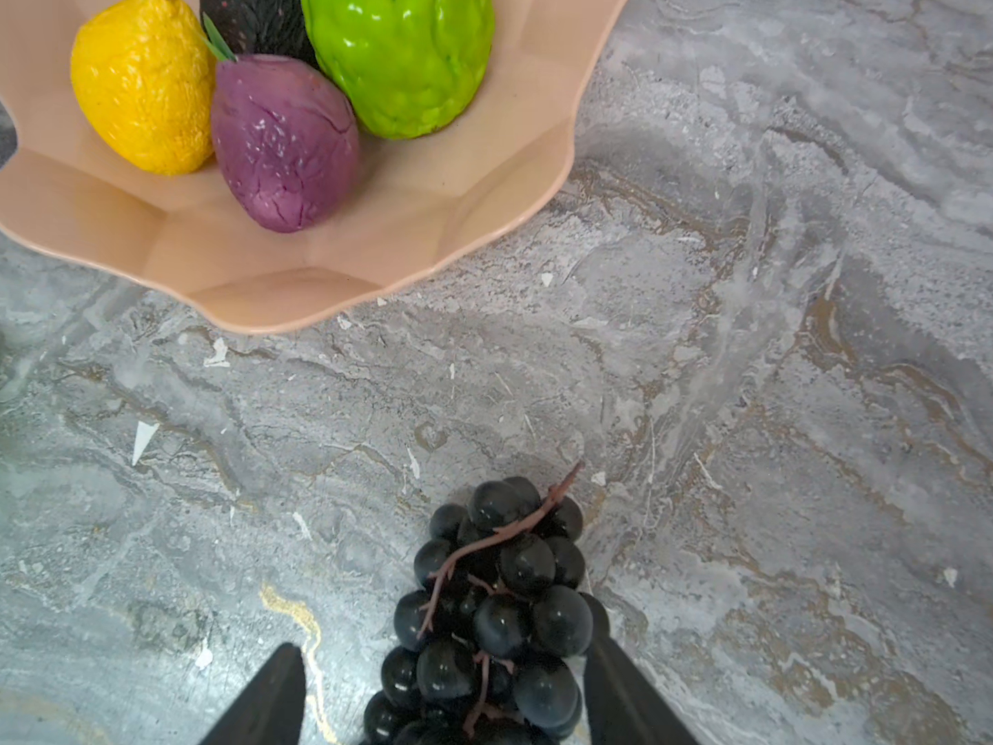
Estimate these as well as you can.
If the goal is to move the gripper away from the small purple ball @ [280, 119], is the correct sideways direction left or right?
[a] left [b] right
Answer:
b
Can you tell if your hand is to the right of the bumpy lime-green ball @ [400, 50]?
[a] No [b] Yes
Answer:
b
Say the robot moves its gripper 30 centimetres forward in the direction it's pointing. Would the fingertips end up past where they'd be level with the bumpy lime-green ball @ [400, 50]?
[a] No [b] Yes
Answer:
b
